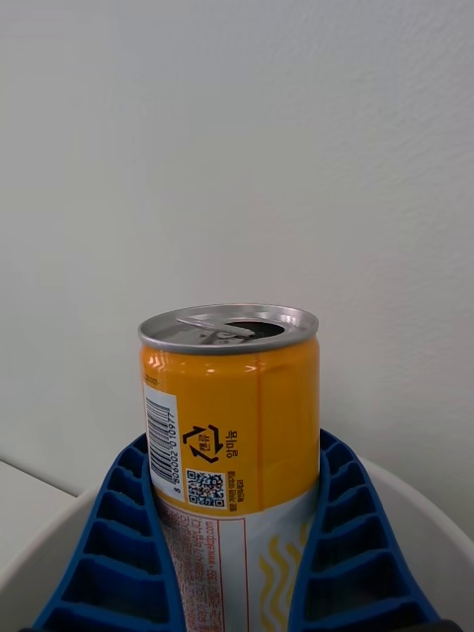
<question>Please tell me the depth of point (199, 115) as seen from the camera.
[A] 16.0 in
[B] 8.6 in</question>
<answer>B</answer>
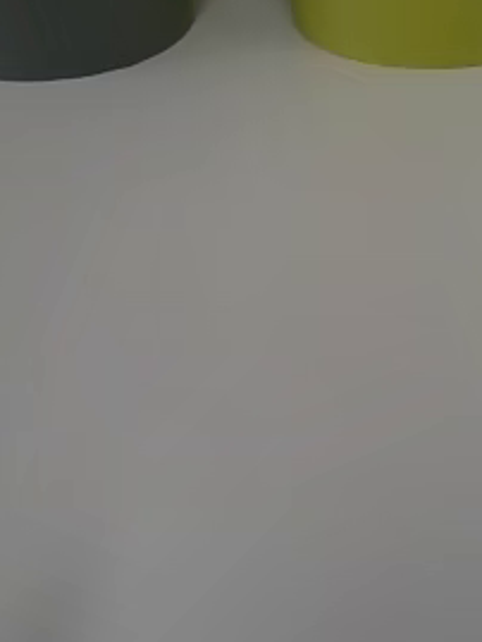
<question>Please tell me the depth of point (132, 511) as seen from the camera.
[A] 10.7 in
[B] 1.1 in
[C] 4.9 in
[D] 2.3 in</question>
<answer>A</answer>
